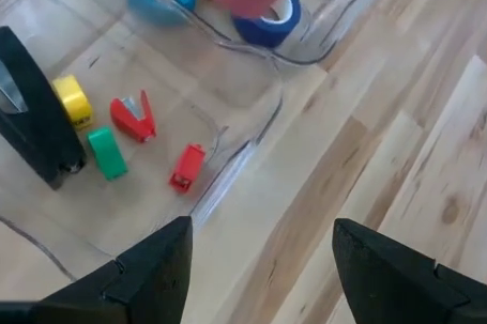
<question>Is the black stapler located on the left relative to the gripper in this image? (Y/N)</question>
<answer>Y</answer>
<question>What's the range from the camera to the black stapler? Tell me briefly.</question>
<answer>247 mm from the camera.</answer>
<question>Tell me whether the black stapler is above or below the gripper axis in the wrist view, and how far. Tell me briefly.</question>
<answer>Approximately 26 mm up.</answer>
